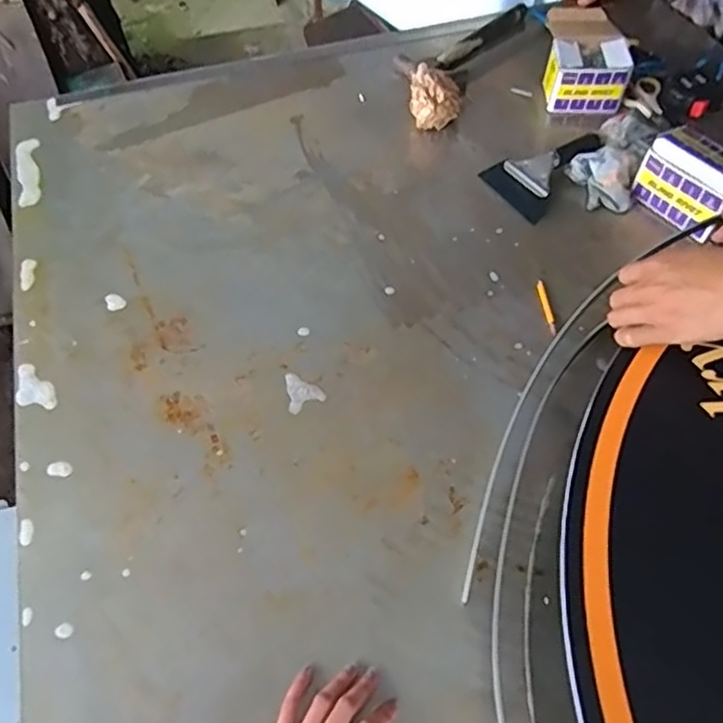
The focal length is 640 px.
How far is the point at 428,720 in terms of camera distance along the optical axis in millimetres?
564

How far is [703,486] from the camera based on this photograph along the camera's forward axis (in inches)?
20.75

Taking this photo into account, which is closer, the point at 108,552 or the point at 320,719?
the point at 320,719

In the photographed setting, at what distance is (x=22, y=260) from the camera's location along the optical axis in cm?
88.3

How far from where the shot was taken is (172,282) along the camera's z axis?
86.0 centimetres

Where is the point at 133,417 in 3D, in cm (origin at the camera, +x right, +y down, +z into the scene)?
(-26.6, 6.6, 74.6)

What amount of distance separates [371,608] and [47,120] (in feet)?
3.097

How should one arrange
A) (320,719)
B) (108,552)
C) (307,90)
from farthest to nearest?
1. (307,90)
2. (108,552)
3. (320,719)

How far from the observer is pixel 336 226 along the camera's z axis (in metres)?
0.911

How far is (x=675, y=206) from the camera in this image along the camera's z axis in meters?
0.885

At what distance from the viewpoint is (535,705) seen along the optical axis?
0.569 meters

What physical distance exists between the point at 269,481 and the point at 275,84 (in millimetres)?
722

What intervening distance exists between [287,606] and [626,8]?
1346mm

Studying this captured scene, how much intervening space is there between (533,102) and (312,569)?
843mm

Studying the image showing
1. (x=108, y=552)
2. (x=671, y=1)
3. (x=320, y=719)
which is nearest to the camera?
(x=320, y=719)

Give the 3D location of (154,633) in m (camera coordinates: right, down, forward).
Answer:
(-0.199, 0.263, 0.615)

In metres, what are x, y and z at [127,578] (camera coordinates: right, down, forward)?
(-0.236, 0.219, 0.642)

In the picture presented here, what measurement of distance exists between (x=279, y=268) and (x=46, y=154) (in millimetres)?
474

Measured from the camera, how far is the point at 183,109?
107.3cm

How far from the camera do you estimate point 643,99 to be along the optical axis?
105.2 cm

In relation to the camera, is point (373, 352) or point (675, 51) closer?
point (373, 352)

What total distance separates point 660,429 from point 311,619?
1.198ft
